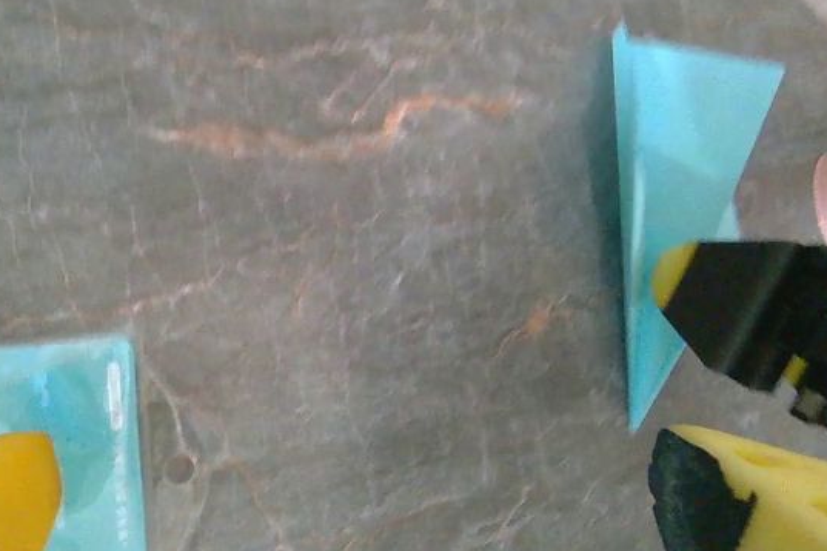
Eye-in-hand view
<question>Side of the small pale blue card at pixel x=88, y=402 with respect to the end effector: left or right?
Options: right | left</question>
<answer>left</answer>
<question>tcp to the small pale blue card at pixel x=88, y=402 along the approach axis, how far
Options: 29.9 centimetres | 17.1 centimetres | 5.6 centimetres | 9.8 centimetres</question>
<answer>5.6 centimetres</answer>
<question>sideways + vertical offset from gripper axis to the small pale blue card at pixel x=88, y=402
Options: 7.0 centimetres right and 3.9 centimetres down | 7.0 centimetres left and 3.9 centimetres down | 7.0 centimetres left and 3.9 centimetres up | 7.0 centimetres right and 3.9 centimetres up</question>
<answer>7.0 centimetres left and 3.9 centimetres down</answer>
